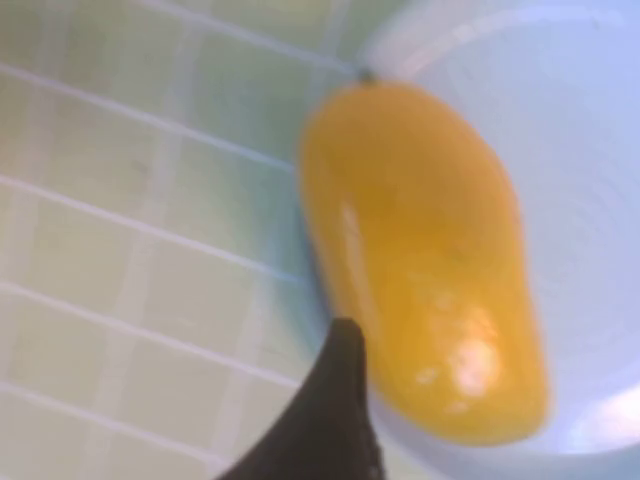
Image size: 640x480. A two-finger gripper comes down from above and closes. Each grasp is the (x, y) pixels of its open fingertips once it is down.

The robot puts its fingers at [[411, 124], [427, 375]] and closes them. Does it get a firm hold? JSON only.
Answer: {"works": false, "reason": "too_narrow"}

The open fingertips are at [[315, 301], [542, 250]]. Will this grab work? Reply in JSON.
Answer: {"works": true}

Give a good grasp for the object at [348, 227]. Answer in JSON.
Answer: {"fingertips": [[295, 292], [554, 236]]}

